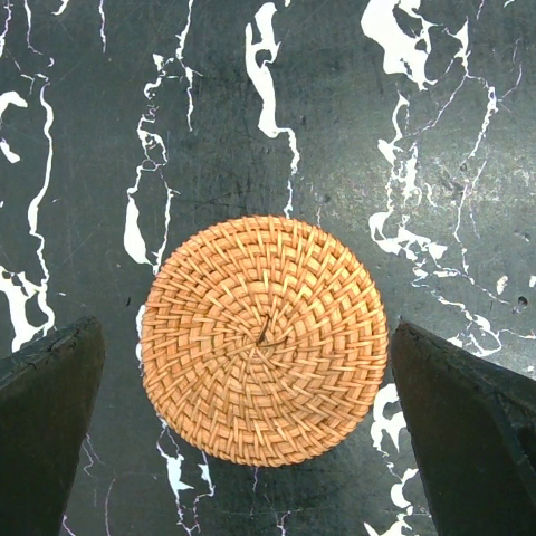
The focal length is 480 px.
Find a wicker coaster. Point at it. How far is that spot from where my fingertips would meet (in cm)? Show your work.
Where the fingertips would meet: at (246, 330), depth ≈ 14.9 cm
Wicker coaster: at (264, 326), depth ≈ 18.5 cm
Ahead = object depth - fingertip depth = 18.5 - 14.9 = 3.6 cm
Right of the fingertips ≈ 0.6 cm
Down from the fingertips ≈ 0.3 cm
Straight-line distance = sqrt(ahead^2 + right^2 + down^2) = sqrt(3.6^2 + 0.6^2 + 0.3^2) = 3.7 cm
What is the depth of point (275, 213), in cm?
19.1
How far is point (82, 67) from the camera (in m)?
0.196
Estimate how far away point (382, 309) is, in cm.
18.3
